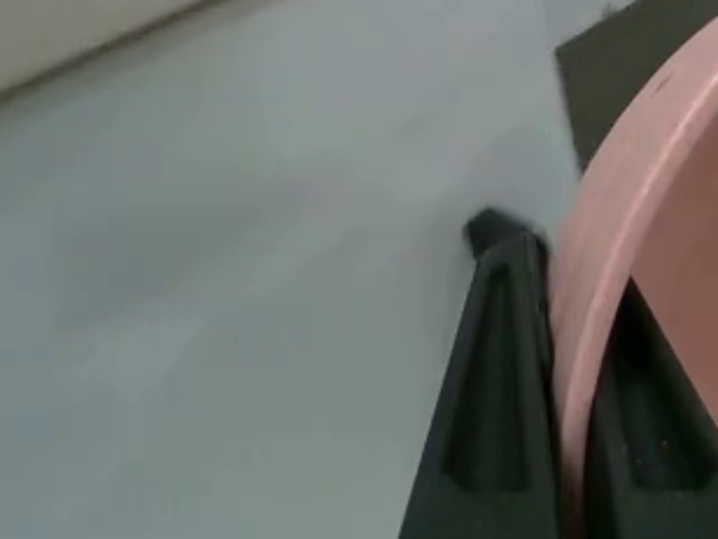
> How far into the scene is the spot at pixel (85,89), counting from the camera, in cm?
It's roughly 15.4 centimeters from the lens.
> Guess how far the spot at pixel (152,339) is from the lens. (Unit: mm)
It's about 178 millimeters away.
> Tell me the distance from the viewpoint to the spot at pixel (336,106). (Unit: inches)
About 7.2 inches from the camera.
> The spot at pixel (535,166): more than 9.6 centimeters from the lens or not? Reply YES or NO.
YES
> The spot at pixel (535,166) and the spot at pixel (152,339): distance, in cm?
Looks like 11.8 centimeters.
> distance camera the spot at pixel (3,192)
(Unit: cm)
The depth is 15.3 centimeters.
